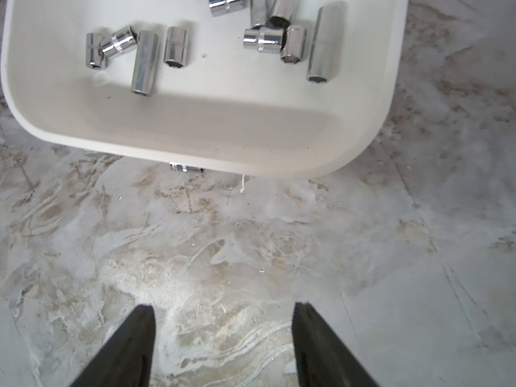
[request] Tell me the gap between the fingertips and the long chrome socket @ (148, 48).
[reply] approximately 19.7 centimetres
